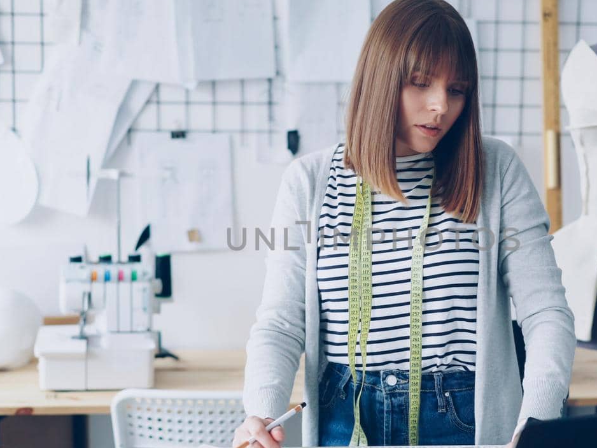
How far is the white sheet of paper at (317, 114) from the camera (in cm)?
260.9
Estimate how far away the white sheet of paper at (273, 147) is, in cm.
262.5
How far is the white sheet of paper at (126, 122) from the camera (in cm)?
257.0
